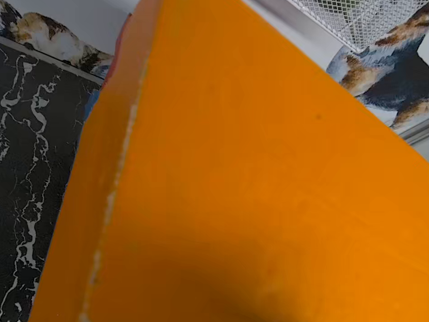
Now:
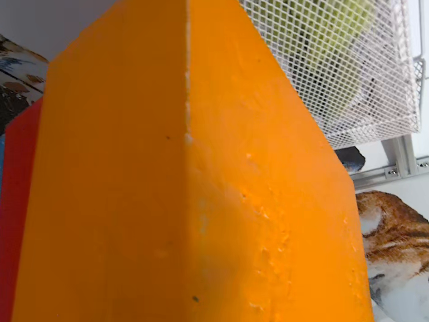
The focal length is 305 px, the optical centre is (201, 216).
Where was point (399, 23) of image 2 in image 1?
out of view
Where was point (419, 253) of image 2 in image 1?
out of view
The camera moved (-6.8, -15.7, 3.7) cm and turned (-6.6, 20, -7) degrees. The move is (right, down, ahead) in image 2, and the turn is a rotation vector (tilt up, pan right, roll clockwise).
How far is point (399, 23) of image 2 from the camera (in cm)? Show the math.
In image 1: out of view, so can't triangulate
Estimated depth ≈ 20.5 cm
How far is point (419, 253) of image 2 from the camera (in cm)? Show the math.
In image 1: out of view, so can't triangulate
Estimated depth ≈ 68.2 cm
